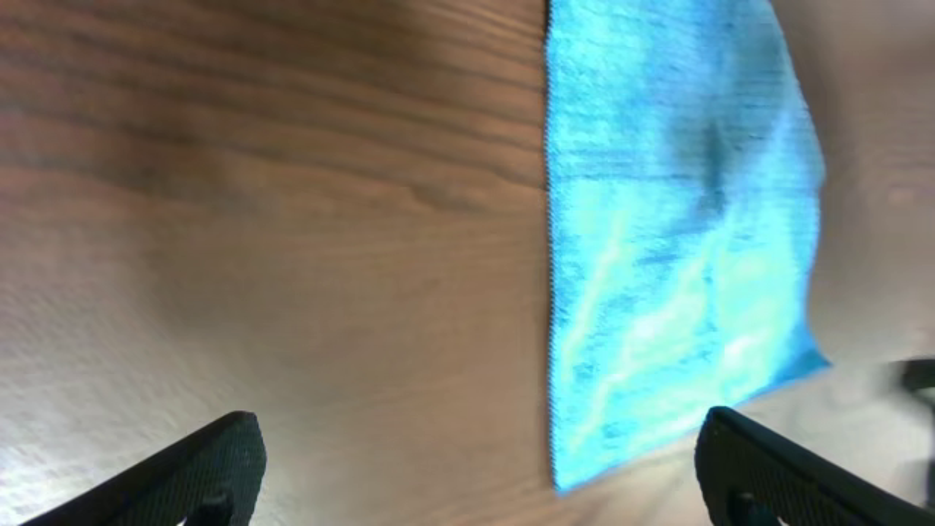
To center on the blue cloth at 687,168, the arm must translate right.
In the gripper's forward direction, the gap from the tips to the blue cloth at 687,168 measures twenty-three centimetres.
